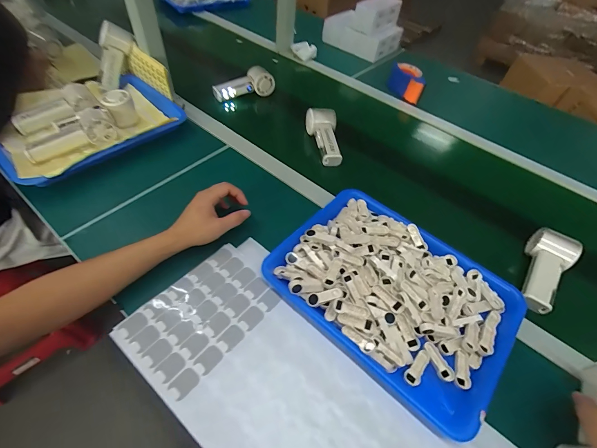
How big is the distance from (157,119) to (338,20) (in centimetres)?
67.3

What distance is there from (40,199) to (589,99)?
83.71 inches

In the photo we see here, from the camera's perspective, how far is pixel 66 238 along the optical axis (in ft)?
1.631

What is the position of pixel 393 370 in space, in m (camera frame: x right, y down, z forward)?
(0.122, 0.188, 0.392)

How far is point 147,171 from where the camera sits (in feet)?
1.978

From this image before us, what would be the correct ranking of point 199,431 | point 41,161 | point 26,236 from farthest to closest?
point 26,236, point 41,161, point 199,431

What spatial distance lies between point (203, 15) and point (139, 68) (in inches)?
24.61

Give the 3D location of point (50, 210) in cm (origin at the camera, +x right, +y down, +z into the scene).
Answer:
(-42.2, -2.3, 52.1)

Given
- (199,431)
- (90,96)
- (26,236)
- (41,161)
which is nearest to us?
(199,431)

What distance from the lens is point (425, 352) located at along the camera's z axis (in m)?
0.413

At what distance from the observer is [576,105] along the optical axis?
1.493 meters

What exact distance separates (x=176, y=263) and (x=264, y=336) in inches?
6.96

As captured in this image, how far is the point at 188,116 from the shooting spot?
2.408 ft

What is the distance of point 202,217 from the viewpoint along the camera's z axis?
46.7cm

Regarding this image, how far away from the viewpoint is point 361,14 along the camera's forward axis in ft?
3.103

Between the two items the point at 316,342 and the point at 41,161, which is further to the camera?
the point at 41,161

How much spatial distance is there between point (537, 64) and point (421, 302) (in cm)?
198.7

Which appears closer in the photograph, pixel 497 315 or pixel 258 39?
pixel 497 315

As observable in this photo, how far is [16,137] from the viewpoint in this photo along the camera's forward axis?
63.5 centimetres

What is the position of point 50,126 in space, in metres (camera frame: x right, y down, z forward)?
(-0.505, -0.199, 0.625)

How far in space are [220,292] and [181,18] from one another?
1.274 meters

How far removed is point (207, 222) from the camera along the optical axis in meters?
0.468

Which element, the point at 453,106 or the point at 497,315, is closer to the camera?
the point at 497,315
